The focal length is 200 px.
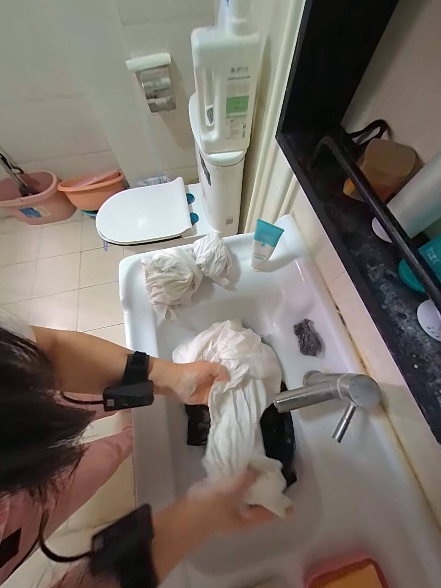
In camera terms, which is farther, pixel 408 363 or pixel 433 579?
pixel 433 579

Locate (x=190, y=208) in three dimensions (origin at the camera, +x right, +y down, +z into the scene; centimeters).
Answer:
(-15.6, -45.2, 106.2)

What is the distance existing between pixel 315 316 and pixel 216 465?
0.35m

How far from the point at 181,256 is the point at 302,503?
58.3 cm

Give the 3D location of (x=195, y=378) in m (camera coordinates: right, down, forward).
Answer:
(-0.043, 0.149, 0.355)

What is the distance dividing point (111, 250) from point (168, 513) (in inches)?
54.69

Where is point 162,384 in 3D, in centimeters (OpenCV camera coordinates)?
(-10.0, 15.7, 35.1)

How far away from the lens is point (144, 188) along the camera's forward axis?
3.383ft

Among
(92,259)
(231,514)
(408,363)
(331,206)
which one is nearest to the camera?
(408,363)

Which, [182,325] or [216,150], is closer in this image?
[182,325]

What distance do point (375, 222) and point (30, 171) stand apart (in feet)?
6.03

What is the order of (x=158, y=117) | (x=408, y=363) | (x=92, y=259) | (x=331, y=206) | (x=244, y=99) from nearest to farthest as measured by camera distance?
(x=408, y=363) < (x=331, y=206) < (x=244, y=99) < (x=158, y=117) < (x=92, y=259)

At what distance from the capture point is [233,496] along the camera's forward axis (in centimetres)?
29.7

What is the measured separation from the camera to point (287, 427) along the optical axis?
451 mm

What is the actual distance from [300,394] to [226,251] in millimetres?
349

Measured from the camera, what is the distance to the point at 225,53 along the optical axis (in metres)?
0.45

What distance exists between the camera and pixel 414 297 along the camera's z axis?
0.662ft

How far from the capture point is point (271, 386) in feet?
1.42

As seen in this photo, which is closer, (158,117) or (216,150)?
(216,150)

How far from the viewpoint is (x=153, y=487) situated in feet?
1.36

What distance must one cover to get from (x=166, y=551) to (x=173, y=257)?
1.554 feet

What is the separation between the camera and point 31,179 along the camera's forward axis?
1.28m

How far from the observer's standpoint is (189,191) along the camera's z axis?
1.05 m
